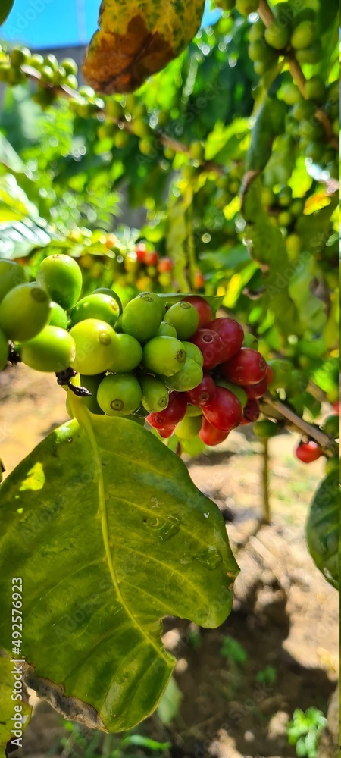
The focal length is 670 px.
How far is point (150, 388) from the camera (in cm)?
22.4
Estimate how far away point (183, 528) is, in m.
0.228
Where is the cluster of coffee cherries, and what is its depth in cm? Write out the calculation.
Location: (217, 381)
Edge pixels: (201, 439), (227, 317)
Size in pixels = √((227 − 201)² + (439 − 317)²) = 125 px
Physical size ≈ 4.9 cm
Depth = focal length × physical size / size in pixels = 670 × 4.9 / 125 = 26.3 cm
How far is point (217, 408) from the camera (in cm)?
25.6
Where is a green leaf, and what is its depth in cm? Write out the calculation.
Location: (269, 257)
Edge pixels: (249, 175), (290, 333)
Size in pixels = √((290 − 249)² + (333 − 175)²) = 163 px
Physical size ≈ 8.4 cm
Depth = focal length × physical size / size in pixels = 670 × 8.4 / 163 = 34.5 cm
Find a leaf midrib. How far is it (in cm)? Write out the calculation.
Location: (103, 519)
Edge pixels: (78, 403), (167, 662)
Size in pixels = √((167 − 78)² + (662 − 403)²) = 274 px
Physical size ≈ 9.3 cm
Depth = focal length × physical size / size in pixels = 670 × 9.3 / 274 = 22.7 cm
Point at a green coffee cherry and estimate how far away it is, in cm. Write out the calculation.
Location: (49, 350)
Edge pixels: (21, 356), (74, 345)
Size in pixels = √((74 − 21)² + (356 − 345)²) = 54 px
Physical size ≈ 1.5 cm
Depth = focal length × physical size / size in pixels = 670 × 1.5 / 54 = 18.6 cm
